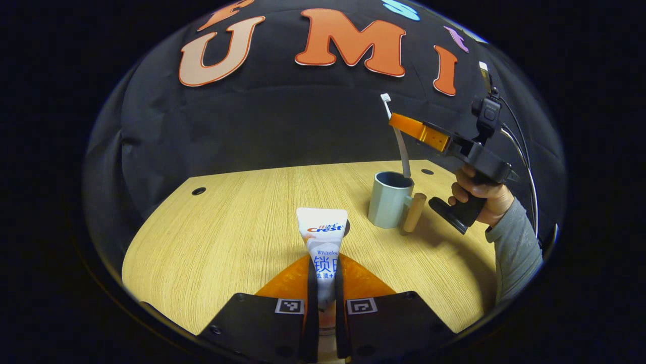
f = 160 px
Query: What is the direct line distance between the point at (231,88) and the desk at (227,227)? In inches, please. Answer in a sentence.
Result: The desk at (227,227) lies at a distance from the point at (231,88) of about 20.4 inches.
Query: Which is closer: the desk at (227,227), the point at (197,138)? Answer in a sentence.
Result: When the desk at (227,227) and the point at (197,138) are compared by distance to the camera, the closer is the desk at (227,227).
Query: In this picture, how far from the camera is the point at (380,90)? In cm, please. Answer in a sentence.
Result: The z-distance from the camera to the point at (380,90) is 49.4 centimetres.
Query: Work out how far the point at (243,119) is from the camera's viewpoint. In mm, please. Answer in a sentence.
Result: The point at (243,119) lies at roughly 489 millimetres from the camera.
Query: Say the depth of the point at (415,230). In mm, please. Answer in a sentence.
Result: The depth of the point at (415,230) is 335 millimetres.
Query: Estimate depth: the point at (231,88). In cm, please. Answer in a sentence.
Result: Looking through the camera, the point at (231,88) is about 40.0 centimetres away.
